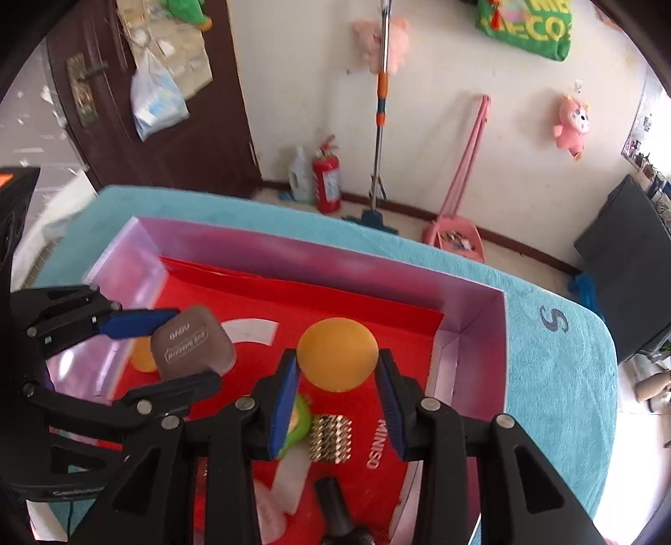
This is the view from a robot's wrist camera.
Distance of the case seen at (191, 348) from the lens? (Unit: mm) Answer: 128 millimeters
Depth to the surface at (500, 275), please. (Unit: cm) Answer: 21.8 centimeters
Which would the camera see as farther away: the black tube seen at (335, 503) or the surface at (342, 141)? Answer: the surface at (342, 141)
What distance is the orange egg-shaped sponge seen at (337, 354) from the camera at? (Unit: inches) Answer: 4.6 inches
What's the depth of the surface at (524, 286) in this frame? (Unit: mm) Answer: 210 millimeters
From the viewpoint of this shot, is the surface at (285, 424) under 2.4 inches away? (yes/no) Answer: no
